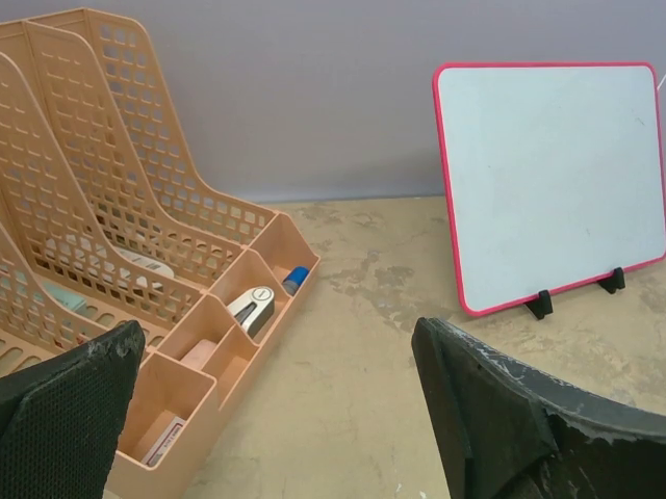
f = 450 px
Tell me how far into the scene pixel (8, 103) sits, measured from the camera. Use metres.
0.38 metres
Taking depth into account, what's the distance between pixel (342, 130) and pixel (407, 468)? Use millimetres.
488 millimetres
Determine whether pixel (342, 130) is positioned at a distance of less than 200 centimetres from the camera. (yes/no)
Yes
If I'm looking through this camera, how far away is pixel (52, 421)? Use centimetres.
9 centimetres
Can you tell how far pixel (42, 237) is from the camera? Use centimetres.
48 centimetres
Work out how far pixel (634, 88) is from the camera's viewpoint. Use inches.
26 inches
